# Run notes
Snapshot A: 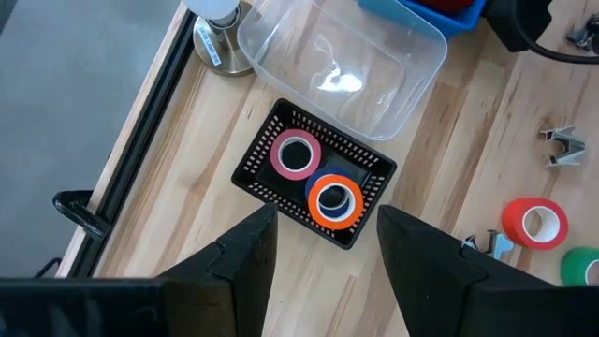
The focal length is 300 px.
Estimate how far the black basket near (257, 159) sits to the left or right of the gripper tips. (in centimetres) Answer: 6.4 left
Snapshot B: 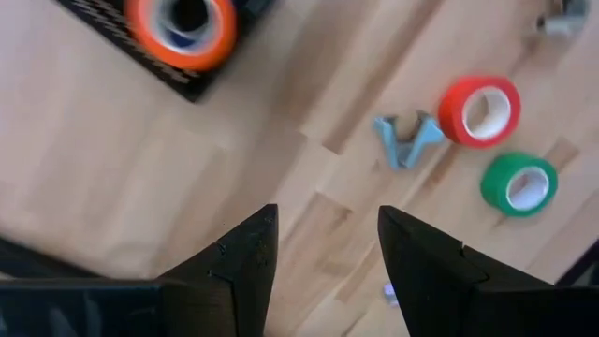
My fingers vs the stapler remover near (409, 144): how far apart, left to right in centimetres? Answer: 8.6 right
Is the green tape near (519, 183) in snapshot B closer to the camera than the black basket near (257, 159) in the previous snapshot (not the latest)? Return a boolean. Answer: true
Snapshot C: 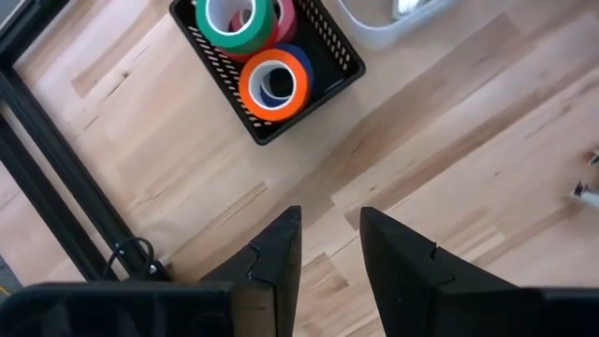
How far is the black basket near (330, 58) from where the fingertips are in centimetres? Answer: 23.0
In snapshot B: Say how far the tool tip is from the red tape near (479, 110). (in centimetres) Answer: 24.7
